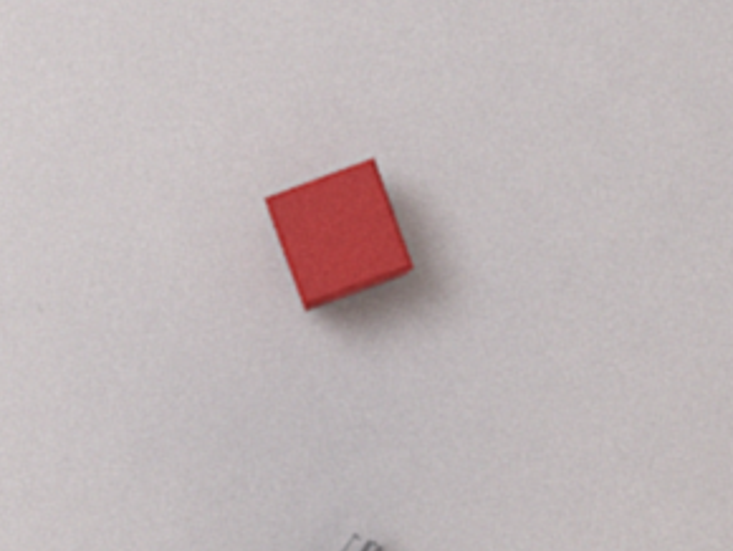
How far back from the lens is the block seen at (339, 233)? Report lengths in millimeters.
I'd say 274 mm.
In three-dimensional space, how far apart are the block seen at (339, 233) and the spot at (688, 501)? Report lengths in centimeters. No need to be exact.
Straight line: 12 cm.
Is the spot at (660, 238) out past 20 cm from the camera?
Yes.
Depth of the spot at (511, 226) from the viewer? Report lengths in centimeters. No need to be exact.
I'd estimate 30 cm.
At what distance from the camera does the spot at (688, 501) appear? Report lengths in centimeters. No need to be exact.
30 cm.
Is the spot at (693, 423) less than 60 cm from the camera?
Yes.
